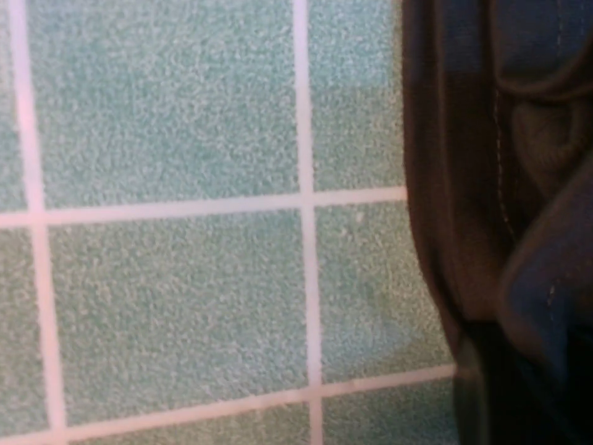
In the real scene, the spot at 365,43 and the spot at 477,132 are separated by 0.027 m, point to point.
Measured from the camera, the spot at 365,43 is 0.107 m away.
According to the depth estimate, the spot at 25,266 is 0.096 m from the camera.
